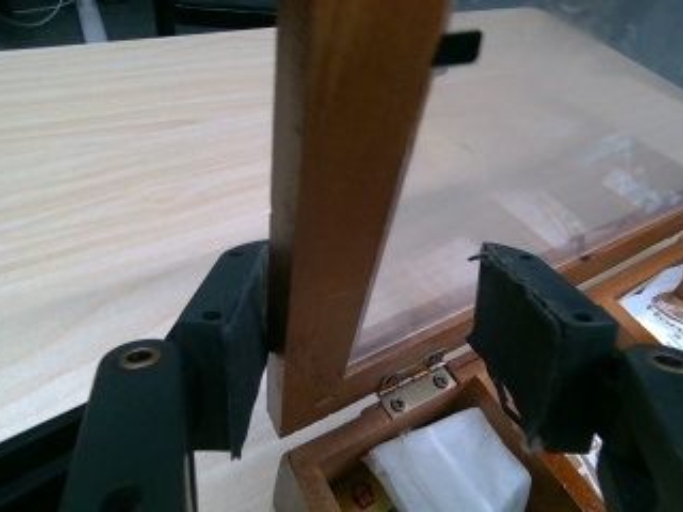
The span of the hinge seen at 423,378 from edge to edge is 1 centimeter.
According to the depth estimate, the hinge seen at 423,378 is 14 centimeters from the camera.
